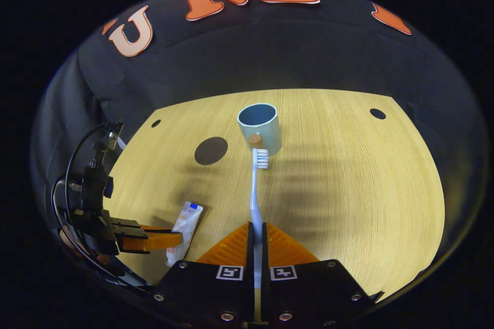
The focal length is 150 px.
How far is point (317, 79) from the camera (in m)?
0.442
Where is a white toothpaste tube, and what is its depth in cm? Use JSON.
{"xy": [184, 226], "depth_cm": 22.6}
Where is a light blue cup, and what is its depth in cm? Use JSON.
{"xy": [257, 117], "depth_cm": 31.8}
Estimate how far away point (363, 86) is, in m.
0.393
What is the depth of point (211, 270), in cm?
6.2
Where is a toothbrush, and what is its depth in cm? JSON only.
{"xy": [259, 153], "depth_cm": 17.3}
